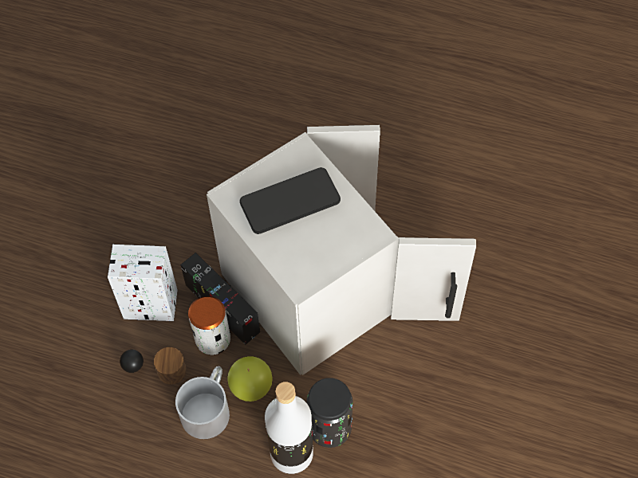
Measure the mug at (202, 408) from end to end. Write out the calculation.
Physical span ≈ 10.8 cm
Opposite edges: (197, 378), (207, 438)
Span in pixels = √((207 − 197)² + (438 − 378)²) = 61 px
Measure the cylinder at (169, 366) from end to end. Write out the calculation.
Physical span ≈ 6.5 cm
Opposite edges: (164, 348), (175, 382)
Span in pixels = √((175 − 164)² + (382 − 348)²) = 36 px
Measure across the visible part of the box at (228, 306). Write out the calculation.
Physical span ≈ 18.8 cm
Opposite edges: (184, 262), (256, 334)
Span in pixels = √((256 − 184)² + (334 − 262)²) = 102 px
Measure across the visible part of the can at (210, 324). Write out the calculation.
Physical span ≈ 6.2 cm
Opposite edges: (192, 329), (226, 321)
Span in pixels = √((226 − 192)² + (329 − 321)²) = 35 px
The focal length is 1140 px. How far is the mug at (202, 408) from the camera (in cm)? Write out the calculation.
Depth = focal length × physical span ÷ span in pixels = 1140 × 10.8 ÷ 61 = 201.8 cm
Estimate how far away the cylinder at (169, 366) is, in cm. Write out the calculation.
Depth = focal length × physical span ÷ span in pixels = 1140 × 6.5 ÷ 36 = 205.8 cm
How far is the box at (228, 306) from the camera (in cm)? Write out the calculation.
Depth = focal length × physical span ÷ span in pixels = 1140 × 18.8 ÷ 102 = 210.1 cm
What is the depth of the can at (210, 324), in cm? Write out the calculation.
Depth = focal length × physical span ÷ span in pixels = 1140 × 6.2 ÷ 35 = 201.9 cm
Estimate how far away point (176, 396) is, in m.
1.992
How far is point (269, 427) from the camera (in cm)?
184.4
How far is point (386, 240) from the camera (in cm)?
188.4
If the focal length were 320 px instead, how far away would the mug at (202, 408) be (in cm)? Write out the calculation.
Depth = focal length × physical span ÷ span in pixels = 320 × 10.8 ÷ 61 = 56.7 cm
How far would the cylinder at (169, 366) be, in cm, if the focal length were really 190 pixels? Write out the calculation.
Depth = focal length × physical span ÷ span in pixels = 190 × 6.5 ÷ 36 = 34.3 cm
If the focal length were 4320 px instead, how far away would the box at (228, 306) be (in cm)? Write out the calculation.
Depth = focal length × physical span ÷ span in pixels = 4320 × 18.8 ÷ 102 = 796.2 cm
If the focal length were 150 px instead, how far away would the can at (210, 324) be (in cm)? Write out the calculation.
Depth = focal length × physical span ÷ span in pixels = 150 × 6.2 ÷ 35 = 26.6 cm
